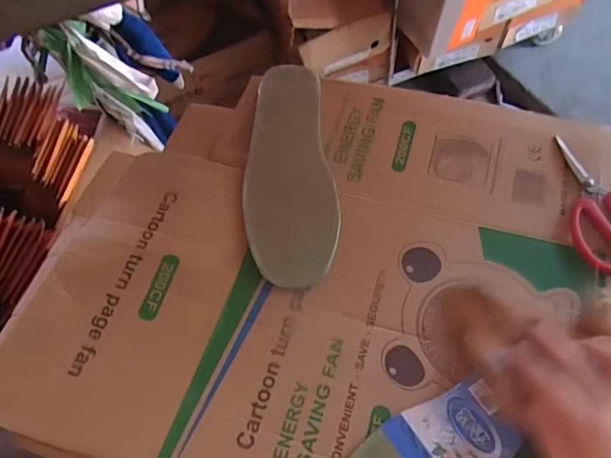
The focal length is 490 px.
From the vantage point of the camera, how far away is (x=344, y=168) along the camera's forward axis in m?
0.472

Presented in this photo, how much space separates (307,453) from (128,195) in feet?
0.898

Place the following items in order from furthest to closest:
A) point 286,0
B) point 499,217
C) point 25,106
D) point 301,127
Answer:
1. point 286,0
2. point 25,106
3. point 301,127
4. point 499,217

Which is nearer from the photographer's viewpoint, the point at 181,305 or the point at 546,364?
the point at 546,364

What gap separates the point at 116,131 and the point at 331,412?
0.617 metres

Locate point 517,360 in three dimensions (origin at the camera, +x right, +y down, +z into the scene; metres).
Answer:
(0.155, 0.097, 0.360)

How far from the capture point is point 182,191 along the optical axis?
461 millimetres

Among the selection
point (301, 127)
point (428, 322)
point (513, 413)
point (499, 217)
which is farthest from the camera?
point (301, 127)

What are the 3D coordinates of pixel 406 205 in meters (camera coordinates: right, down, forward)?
(0.093, -0.022, 0.452)

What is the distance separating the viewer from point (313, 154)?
478 millimetres

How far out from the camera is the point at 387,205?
17.81 inches

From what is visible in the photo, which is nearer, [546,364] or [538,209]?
[546,364]

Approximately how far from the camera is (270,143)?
48.2 centimetres

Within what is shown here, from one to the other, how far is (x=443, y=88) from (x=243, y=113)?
2.710 ft

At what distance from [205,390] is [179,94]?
2.374ft

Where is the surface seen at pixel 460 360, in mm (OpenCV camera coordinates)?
(119, 101, 379)

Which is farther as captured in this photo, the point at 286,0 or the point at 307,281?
the point at 286,0

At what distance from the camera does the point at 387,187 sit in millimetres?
462

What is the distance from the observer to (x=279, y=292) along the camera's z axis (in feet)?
1.364

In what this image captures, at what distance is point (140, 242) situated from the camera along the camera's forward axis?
1.394 ft

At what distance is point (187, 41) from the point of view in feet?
3.296

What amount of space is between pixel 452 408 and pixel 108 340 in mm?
269

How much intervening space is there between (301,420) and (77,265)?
0.222 metres
